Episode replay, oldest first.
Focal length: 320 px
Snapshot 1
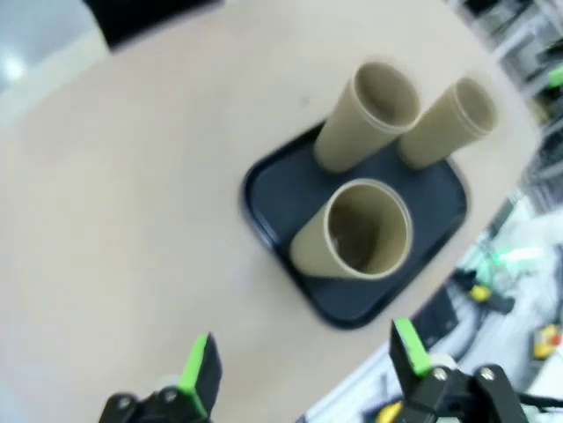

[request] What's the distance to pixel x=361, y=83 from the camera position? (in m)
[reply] 0.343 m
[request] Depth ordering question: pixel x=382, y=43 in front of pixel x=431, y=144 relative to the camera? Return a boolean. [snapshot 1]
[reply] False
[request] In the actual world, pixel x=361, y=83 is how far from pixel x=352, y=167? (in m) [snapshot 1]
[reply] 0.137 m
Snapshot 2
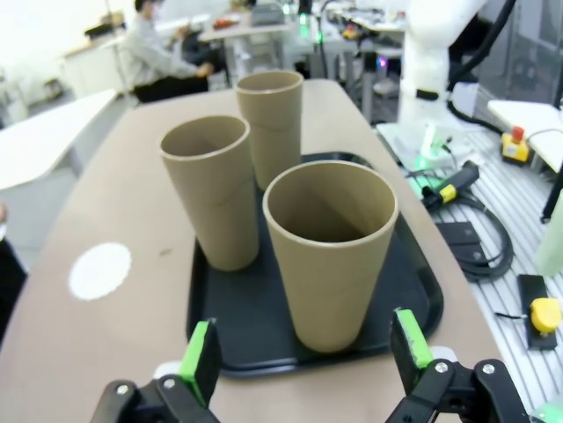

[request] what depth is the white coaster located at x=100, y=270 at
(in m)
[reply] 0.380 m
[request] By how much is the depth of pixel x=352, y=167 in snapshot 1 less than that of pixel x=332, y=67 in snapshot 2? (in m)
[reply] 1.658 m
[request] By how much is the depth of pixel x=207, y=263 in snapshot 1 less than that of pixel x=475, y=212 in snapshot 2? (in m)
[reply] 0.217 m
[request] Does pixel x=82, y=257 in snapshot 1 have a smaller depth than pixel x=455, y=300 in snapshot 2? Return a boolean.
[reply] False
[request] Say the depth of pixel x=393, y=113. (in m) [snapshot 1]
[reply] 0.369 m
